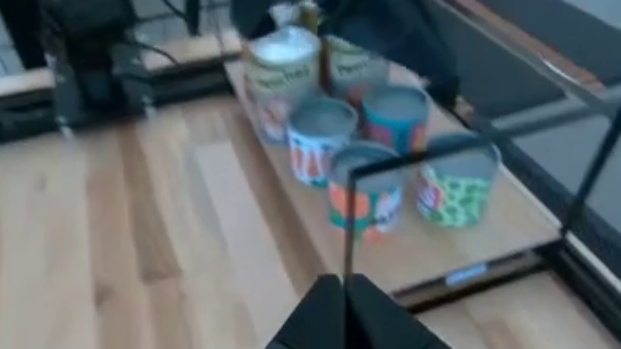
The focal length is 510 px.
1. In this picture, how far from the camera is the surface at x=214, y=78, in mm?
718 millimetres, roughly.
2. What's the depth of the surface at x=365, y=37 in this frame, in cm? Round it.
The depth is 32 centimetres.
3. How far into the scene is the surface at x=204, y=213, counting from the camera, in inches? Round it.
That's 21 inches.
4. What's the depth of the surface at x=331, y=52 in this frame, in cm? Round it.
The camera is 52 centimetres from the surface at x=331, y=52.
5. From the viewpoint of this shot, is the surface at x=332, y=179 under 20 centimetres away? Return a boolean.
False
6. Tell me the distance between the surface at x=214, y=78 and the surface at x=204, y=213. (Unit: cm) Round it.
26 centimetres or so.
